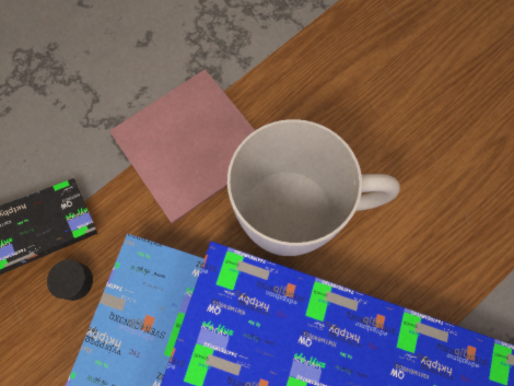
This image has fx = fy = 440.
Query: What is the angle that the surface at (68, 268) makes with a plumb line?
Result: 90 deg
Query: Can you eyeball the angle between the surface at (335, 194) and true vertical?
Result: 7 deg
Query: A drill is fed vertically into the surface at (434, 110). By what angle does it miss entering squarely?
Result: 0 deg
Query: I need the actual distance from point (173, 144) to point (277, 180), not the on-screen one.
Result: 81 mm
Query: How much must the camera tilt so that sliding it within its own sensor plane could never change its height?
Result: 18 deg
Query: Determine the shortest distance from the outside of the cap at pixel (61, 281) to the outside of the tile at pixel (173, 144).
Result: 64 mm
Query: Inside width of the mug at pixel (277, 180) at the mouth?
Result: 69 mm
